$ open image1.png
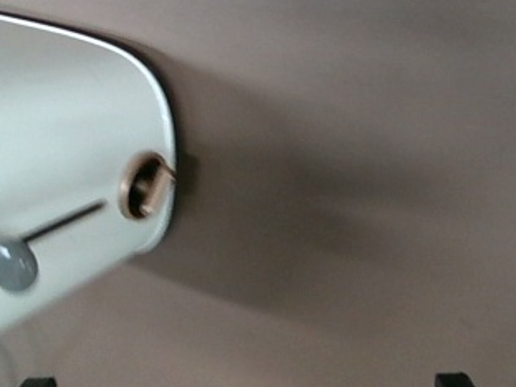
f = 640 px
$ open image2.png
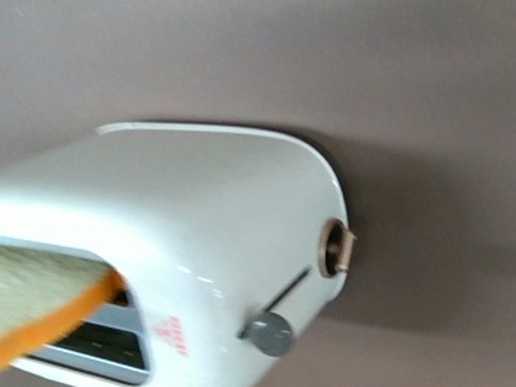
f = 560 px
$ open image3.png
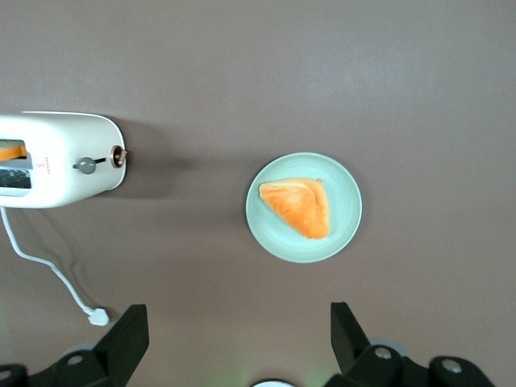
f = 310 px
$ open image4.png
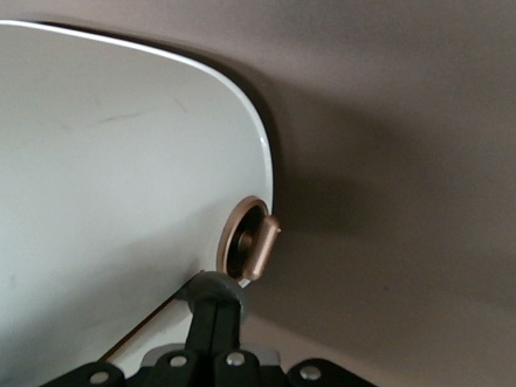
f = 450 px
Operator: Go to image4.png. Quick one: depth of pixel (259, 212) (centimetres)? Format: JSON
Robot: {"answer_cm": 20.3}
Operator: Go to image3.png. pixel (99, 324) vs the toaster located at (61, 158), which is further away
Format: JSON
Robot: {"answer": "pixel (99, 324)"}
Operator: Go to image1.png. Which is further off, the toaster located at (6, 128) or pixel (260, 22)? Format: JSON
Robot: {"answer": "pixel (260, 22)"}
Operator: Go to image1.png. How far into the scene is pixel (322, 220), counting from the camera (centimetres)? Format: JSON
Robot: {"answer_cm": 35.7}
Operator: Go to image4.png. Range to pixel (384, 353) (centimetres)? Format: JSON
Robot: {"answer_cm": 24.3}
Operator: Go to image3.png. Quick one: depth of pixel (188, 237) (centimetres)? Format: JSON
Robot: {"answer_cm": 59.8}
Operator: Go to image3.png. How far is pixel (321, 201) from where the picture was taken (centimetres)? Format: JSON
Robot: {"answer_cm": 52.8}
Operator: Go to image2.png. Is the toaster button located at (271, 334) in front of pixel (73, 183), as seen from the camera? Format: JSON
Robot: {"answer": true}
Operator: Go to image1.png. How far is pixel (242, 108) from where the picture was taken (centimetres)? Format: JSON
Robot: {"answer_cm": 36.0}
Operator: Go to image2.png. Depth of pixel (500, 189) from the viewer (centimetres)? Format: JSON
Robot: {"answer_cm": 33.3}
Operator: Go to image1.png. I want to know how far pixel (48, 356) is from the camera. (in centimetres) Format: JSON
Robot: {"answer_cm": 52.9}
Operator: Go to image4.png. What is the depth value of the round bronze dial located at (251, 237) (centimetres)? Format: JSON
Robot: {"answer_cm": 19.9}
